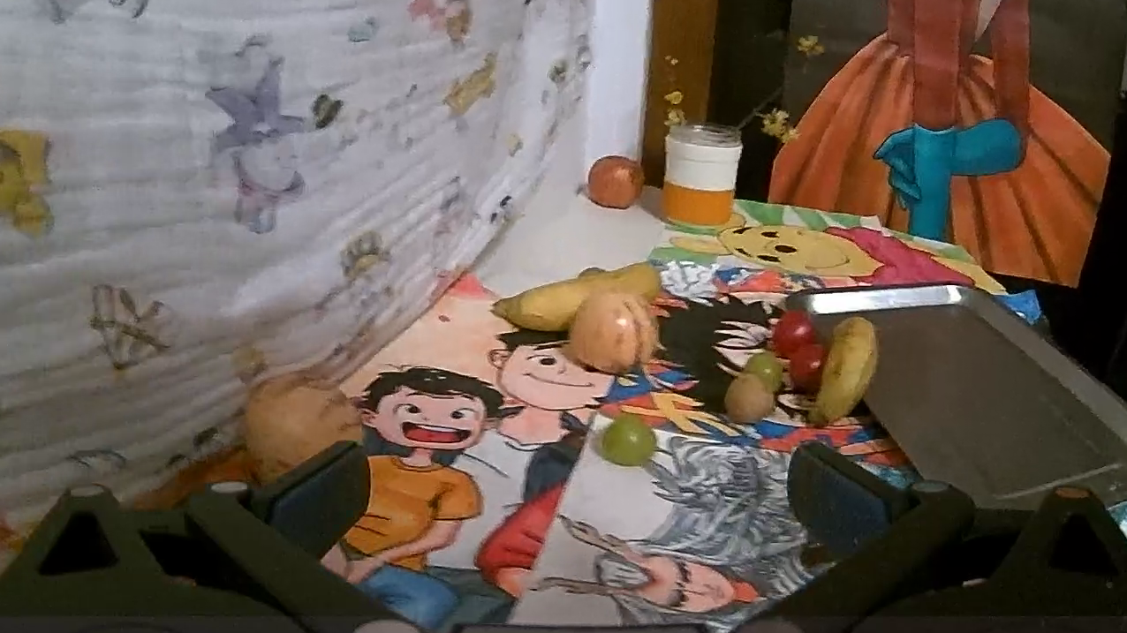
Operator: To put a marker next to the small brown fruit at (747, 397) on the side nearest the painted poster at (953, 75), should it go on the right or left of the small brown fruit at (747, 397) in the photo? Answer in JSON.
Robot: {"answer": "right"}
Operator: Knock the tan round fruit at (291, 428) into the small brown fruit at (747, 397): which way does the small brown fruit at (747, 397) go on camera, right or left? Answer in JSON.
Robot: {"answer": "right"}
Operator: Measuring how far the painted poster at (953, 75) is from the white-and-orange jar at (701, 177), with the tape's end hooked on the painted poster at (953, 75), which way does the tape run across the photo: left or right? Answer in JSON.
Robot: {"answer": "left"}
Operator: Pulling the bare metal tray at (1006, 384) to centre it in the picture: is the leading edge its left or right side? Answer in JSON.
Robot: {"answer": "left"}
